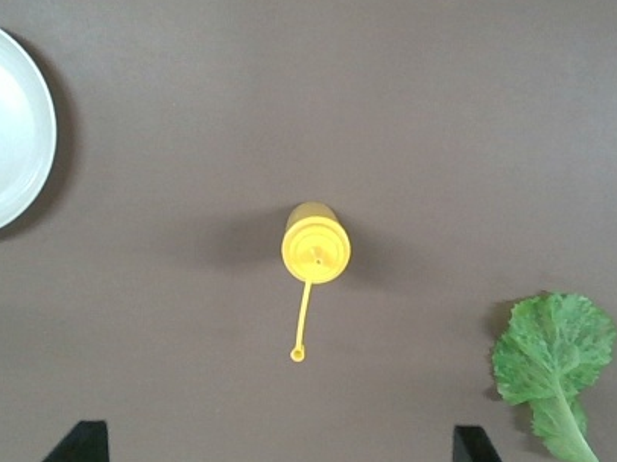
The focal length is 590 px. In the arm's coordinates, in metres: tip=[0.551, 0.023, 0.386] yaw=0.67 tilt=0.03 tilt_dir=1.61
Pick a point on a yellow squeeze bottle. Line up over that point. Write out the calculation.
Yellow squeeze bottle: pixel (315, 248)
Where the gripper would land: (300, 278)
Offset right in the picture ≈ 0.011 m
Offset up in the picture ≈ 0.022 m
Picture right, in the arm's axes = (cos(yaw), sin(yaw)) = (cos(0.67), sin(0.67)) = (0.784, 0.621)
Picture up, in the arm's axes = (-sin(yaw), cos(yaw)) = (-0.621, 0.784)
Move = offset right × picture right + offset up × picture up = 0.011 × (0.784, 0.621) + 0.022 × (-0.621, 0.784) = (-0.005, 0.024) m
New position = tip + move = (0.551, 0.023) + (-0.005, 0.024) = (0.546, 0.047) m
Distance to move = √((-0.005)² + 0.024²) = 0.025 m
Lined up before the move (within 0.02 m)? 0.025 ≥ 0.02, so no
